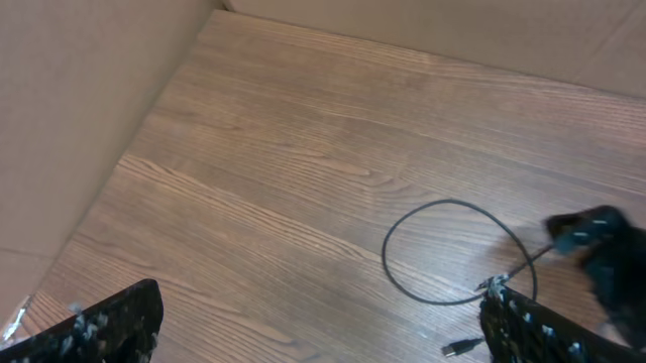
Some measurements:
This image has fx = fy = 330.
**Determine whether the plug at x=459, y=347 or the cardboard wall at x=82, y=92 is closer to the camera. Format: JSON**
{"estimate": "plug"}

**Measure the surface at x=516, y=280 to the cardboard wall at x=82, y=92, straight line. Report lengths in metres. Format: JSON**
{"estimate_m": 0.75}

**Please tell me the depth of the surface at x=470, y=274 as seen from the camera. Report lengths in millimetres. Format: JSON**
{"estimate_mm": 466}

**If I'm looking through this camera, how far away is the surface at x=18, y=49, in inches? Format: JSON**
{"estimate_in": 18}

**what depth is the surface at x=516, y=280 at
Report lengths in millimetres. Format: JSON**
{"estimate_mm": 452}

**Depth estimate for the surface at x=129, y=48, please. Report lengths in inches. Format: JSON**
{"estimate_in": 24}

